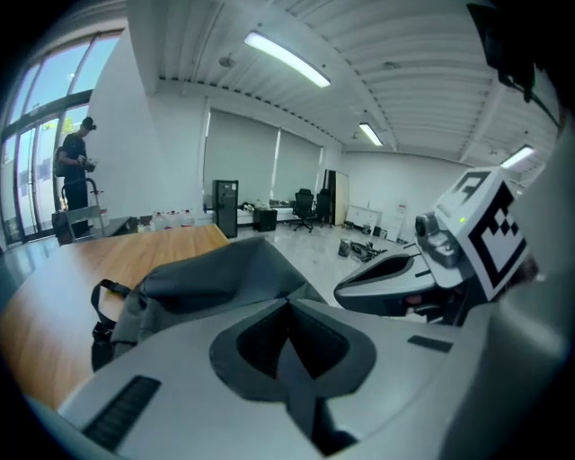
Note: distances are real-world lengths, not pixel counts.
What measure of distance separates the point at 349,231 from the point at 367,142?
10.226 feet

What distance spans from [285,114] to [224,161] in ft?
6.719

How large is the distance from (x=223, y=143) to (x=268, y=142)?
3.808 ft

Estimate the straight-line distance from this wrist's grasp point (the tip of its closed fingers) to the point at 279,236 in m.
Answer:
2.908

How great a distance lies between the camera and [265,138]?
3027mm

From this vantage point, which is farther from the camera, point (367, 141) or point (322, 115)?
point (367, 141)

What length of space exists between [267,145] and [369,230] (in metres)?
3.997

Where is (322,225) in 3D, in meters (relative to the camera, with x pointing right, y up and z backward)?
(1.151, 0.241, -4.323)

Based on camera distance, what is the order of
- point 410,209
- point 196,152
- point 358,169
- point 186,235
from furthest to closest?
point 358,169 > point 410,209 > point 196,152 > point 186,235

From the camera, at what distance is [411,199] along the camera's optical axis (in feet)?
10.563

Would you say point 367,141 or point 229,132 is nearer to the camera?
point 229,132

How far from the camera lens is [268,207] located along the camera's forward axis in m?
3.346

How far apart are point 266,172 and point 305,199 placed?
133.6cm

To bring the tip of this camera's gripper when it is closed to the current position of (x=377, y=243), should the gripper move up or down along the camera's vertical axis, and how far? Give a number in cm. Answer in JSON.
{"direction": "down", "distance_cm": 26.0}

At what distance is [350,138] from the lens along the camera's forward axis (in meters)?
3.796

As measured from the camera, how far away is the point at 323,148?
4240 mm

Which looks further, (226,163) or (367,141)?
(367,141)

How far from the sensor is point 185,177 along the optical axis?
7.004ft

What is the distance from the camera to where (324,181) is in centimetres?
462.3

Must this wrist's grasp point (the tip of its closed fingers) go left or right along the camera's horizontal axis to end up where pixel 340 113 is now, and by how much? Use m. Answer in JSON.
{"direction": "right", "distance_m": 1.287}

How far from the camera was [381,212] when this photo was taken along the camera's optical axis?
13.010 feet

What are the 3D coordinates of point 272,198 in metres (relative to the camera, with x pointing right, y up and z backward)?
(-0.395, 0.970, -3.741)

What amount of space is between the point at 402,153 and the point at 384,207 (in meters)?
1.889

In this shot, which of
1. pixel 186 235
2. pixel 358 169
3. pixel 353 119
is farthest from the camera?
pixel 358 169

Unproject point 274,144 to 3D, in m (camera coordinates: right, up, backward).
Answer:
(-0.324, 2.349, -3.224)

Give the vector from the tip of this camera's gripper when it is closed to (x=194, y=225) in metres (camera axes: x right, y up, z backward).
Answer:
(-1.831, 0.200, -2.276)

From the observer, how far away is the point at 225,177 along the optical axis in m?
2.780
